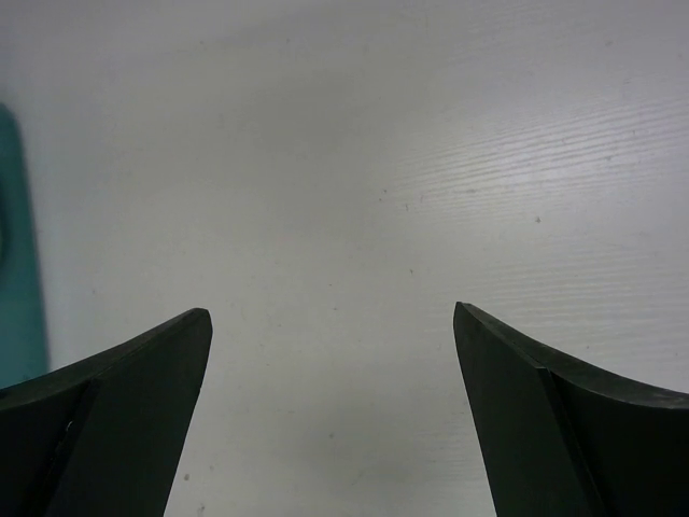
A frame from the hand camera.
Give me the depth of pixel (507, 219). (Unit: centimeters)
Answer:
Close to 27.5 cm.
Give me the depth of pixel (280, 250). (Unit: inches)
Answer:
It's about 12.5 in away.
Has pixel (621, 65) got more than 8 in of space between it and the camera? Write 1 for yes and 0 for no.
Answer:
1
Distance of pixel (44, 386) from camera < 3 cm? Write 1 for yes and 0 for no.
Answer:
0
